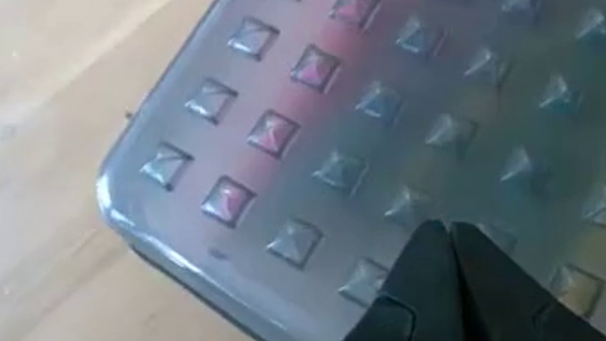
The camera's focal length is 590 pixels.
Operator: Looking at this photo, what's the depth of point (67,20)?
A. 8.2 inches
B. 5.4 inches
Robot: A. 8.2 inches
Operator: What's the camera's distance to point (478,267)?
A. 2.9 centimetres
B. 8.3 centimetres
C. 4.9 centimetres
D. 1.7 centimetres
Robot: B. 8.3 centimetres
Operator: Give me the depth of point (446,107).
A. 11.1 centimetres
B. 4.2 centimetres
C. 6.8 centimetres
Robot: A. 11.1 centimetres
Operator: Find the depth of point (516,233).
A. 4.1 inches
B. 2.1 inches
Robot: A. 4.1 inches
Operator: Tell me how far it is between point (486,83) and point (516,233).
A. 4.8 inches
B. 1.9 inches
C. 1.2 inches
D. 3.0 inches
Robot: C. 1.2 inches
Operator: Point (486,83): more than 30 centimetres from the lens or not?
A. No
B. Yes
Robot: A. No
